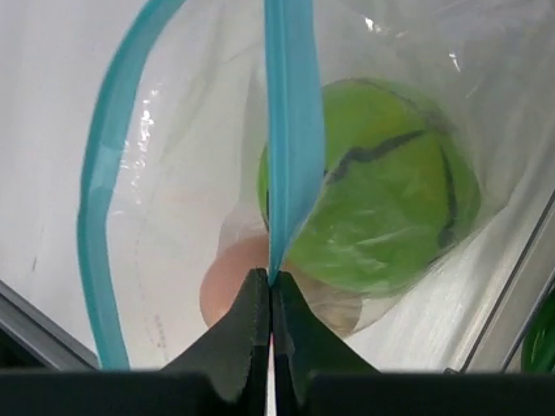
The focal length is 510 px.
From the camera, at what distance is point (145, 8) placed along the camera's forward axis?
14.57 inches

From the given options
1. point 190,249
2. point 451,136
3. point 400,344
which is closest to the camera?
point 451,136

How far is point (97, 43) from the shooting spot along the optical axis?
37.9cm

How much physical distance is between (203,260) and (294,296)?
0.260 metres

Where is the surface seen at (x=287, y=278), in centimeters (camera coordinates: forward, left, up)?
(13.3, -0.3, -1.8)

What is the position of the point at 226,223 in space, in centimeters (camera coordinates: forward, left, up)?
(35.4, 3.5, -1.1)

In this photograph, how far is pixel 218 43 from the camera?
0.334m

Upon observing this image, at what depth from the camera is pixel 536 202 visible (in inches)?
10.29

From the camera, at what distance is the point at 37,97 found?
1.376 ft

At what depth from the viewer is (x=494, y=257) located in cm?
27.6

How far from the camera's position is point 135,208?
394 millimetres

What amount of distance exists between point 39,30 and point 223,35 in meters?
0.174

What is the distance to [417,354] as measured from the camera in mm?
307

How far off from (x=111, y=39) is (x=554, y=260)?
32.2 centimetres

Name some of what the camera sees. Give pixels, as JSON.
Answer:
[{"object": "zipper", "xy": [285, 90]}]

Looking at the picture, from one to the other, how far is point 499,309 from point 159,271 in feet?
0.788

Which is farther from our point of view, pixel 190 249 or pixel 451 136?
pixel 190 249

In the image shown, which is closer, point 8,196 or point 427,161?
point 427,161
